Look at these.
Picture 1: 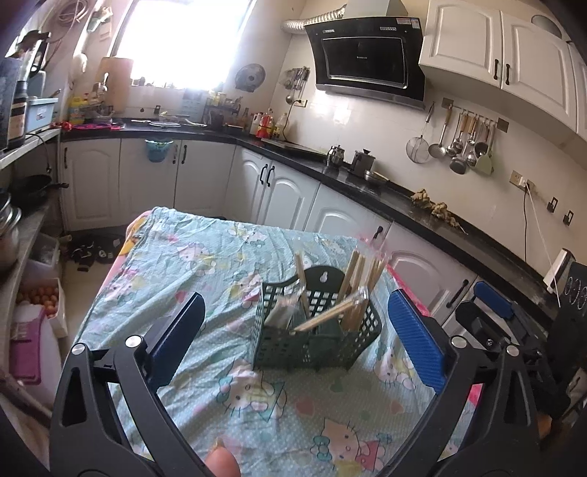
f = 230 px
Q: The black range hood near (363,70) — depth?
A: About 1.153 m
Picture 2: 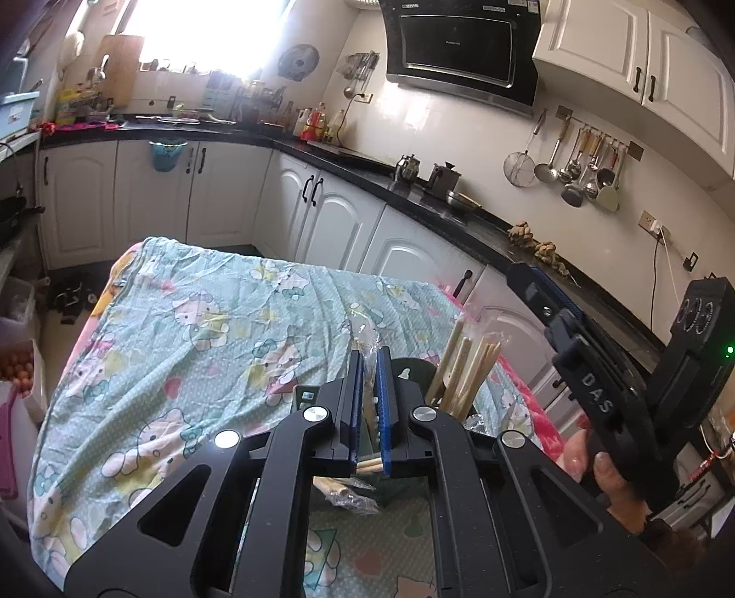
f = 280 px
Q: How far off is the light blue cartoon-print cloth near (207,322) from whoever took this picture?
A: About 0.373 m
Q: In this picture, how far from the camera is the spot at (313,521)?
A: About 0.207 m
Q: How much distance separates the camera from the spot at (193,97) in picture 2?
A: About 1.169 m
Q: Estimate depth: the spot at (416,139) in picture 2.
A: About 1.373 m
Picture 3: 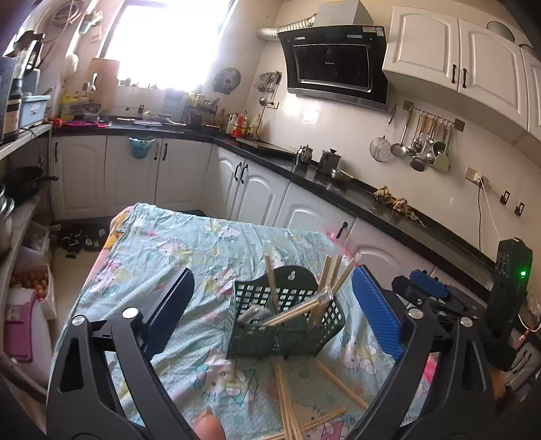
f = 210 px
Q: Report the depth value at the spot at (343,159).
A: About 1.387 m
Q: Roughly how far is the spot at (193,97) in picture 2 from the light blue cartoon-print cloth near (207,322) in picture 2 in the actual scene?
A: About 1.681 m
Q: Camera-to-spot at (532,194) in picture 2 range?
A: About 1.045 m
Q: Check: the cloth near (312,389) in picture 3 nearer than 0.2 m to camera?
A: Nope
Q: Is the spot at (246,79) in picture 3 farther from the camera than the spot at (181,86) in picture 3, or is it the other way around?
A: The spot at (246,79) in picture 3
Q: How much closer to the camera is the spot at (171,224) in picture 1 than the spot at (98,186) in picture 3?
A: 0.475 m
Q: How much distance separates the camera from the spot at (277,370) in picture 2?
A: About 0.355 m
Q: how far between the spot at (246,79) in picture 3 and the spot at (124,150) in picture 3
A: About 1.516 m
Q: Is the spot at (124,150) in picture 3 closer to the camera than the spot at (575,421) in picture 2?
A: Nope
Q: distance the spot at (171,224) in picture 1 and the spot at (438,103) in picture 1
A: About 1.491 m
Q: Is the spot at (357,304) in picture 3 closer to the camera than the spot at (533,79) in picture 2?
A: Yep
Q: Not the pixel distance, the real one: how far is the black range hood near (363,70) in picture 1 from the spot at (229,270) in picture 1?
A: About 1.469 m
